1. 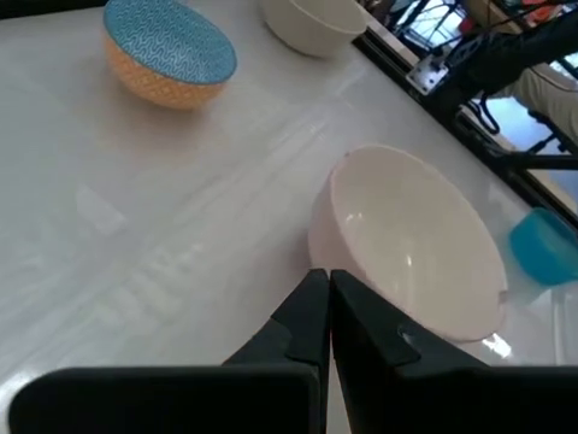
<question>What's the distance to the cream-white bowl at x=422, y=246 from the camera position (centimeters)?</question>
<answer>around 39.4 cm</answer>
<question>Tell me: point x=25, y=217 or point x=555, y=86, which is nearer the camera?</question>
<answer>point x=25, y=217</answer>
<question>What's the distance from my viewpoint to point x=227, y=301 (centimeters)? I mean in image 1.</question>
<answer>around 29.1 cm</answer>
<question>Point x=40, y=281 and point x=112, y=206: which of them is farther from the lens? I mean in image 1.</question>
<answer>point x=112, y=206</answer>
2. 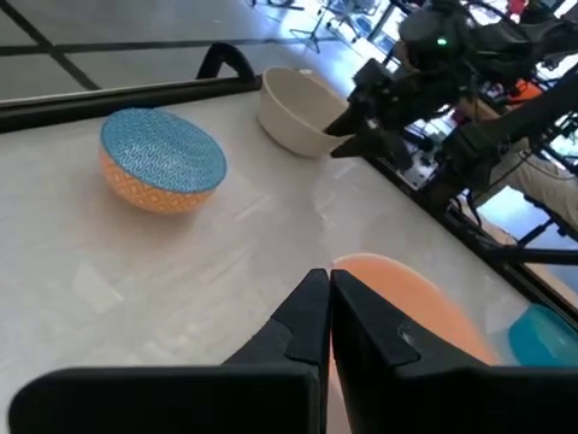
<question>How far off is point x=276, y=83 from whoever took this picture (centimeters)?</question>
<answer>around 62.8 cm</answer>
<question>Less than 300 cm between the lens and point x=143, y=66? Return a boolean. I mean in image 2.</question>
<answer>true</answer>
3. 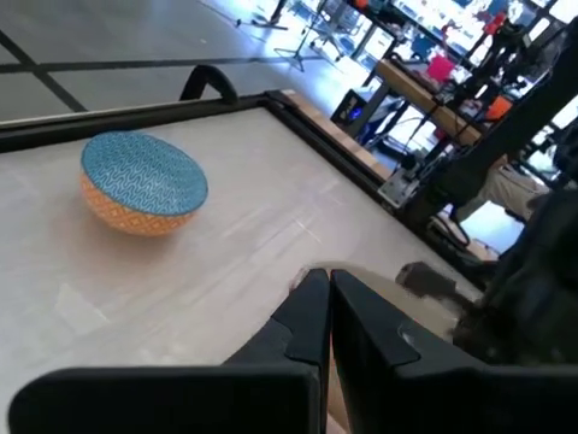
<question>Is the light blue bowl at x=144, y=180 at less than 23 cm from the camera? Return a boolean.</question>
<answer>false</answer>
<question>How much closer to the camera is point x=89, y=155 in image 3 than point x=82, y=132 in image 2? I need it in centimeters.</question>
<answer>5.6 cm</answer>
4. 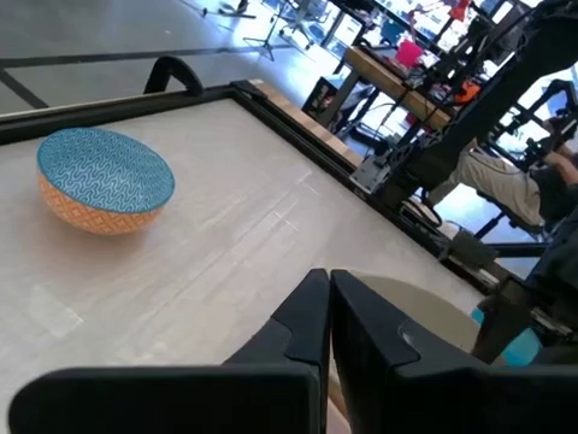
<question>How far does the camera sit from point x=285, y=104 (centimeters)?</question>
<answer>around 80.7 cm</answer>
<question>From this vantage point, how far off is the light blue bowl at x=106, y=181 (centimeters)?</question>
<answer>around 37.8 cm</answer>
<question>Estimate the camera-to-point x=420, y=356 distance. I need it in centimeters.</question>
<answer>around 6.0 cm</answer>
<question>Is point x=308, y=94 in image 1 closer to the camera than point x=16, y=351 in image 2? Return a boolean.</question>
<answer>false</answer>
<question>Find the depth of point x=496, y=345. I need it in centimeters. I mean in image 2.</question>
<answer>around 53.3 cm</answer>
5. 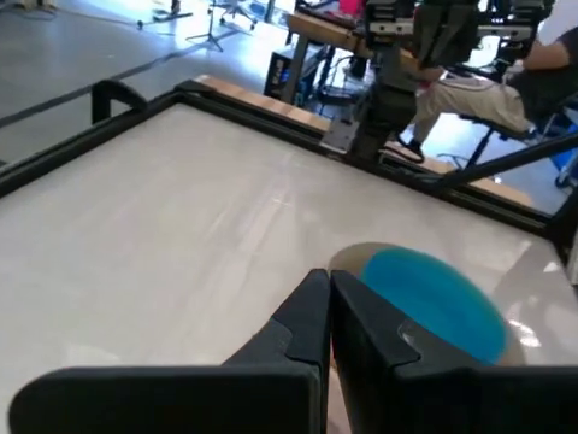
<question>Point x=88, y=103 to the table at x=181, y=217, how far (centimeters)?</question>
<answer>around 192.6 cm</answer>
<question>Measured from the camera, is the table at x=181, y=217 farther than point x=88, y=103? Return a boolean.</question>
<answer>false</answer>
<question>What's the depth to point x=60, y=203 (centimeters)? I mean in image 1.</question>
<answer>around 26.3 cm</answer>
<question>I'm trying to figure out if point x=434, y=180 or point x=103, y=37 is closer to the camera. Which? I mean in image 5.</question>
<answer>point x=434, y=180</answer>
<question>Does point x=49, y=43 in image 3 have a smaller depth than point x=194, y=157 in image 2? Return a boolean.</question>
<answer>false</answer>
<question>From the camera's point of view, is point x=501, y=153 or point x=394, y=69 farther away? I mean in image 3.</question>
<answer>point x=394, y=69</answer>
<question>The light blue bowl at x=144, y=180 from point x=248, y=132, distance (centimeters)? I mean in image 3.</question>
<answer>around 29.3 cm</answer>
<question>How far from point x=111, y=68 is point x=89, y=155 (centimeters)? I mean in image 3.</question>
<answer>around 180.1 cm</answer>
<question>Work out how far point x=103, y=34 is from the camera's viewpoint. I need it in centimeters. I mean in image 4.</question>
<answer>around 216.1 cm</answer>
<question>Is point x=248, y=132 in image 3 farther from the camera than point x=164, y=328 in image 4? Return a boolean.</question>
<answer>true</answer>
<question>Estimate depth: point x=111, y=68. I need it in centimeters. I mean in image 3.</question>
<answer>around 187.5 cm</answer>
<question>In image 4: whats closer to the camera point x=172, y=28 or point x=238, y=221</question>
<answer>point x=238, y=221</answer>
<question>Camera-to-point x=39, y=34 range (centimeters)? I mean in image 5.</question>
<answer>around 260.5 cm</answer>
